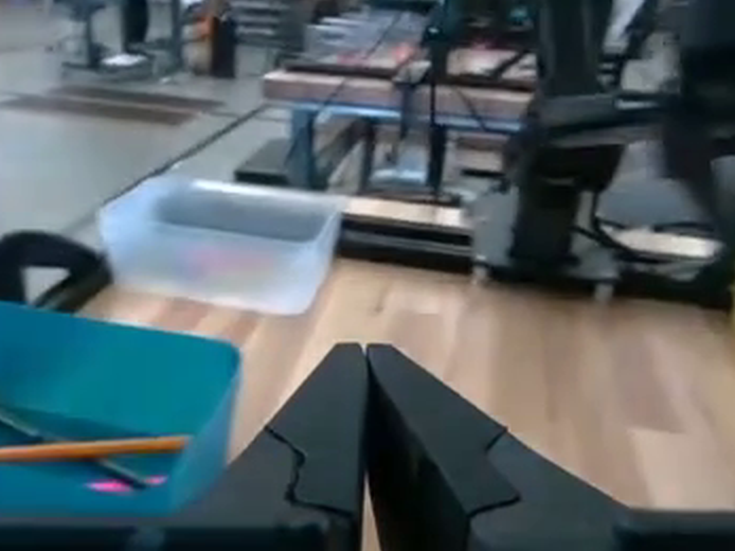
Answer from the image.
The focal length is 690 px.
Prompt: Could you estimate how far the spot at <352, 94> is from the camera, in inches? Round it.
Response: Roughly 64 in

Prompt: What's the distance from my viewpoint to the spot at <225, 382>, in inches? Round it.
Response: Roughly 15 in

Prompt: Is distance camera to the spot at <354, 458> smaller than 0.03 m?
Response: Nope

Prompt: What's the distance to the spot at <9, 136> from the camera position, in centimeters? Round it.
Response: Roughly 401 cm

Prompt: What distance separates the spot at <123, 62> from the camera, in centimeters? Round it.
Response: Roughly 514 cm

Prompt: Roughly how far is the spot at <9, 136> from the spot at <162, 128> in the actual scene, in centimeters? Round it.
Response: Roughly 93 cm

